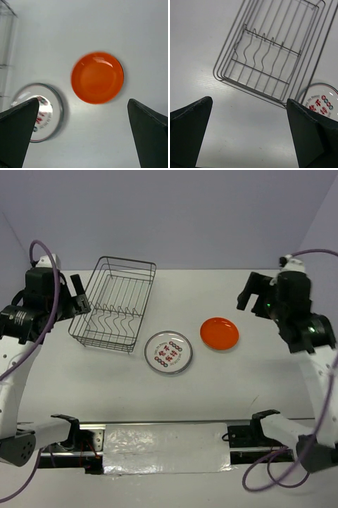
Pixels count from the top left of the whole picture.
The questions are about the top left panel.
1. If I drew a straight line from the orange plate at x=97, y=77 to the spot at pixel x=94, y=66, how long would it be? A rough figure will do.
~36 millimeters
2. Looking at this photo, what's the depth of the orange plate at x=97, y=77? A rough figure will do.
The depth is 462 millimeters.
3. How far is the spot at pixel x=31, y=93 from where the picture was taken? A rough figure will do.
Somewhere near 507 millimeters.
